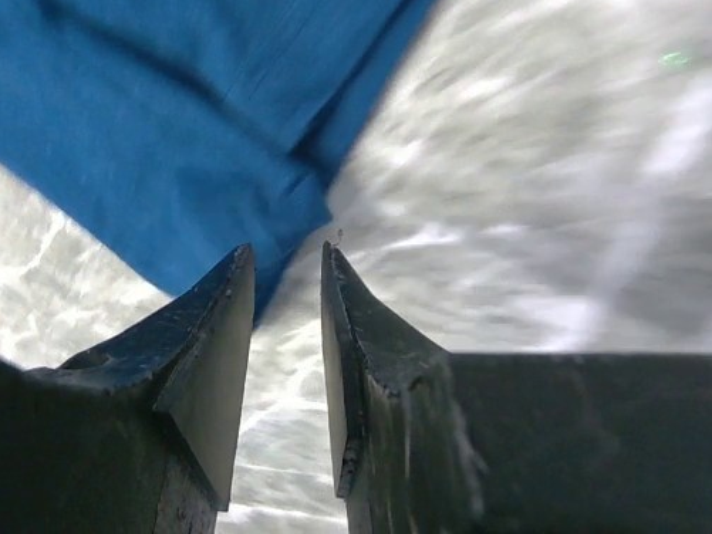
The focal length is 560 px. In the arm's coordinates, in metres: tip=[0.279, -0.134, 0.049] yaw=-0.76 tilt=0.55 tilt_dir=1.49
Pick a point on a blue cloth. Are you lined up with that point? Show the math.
Blue cloth: pixel (169, 33)
Going straight down, the gripper lands at: (337, 191)
Offset right in the image ≈ -0.057 m
Offset up in the image ≈ 0.049 m
Image right, in the arm's axes = (cos(yaw), sin(yaw)) = (cos(-0.76), sin(-0.76)) = (0.725, -0.689)
Image up, in the arm's axes = (-sin(yaw), cos(yaw)) = (0.689, 0.725)
Move = offset right · image right + offset up · image up = -0.057 · (0.725, -0.689) + 0.049 · (0.689, 0.725) = (-0.008, 0.075) m
New position = tip + move = (0.279, -0.134) + (-0.008, 0.075) = (0.271, -0.059) m
Distance to move = √((-0.008)² + 0.075²) = 0.075 m
Lined up (within 0.02 m)? 0.075 ≥ 0.02, so no
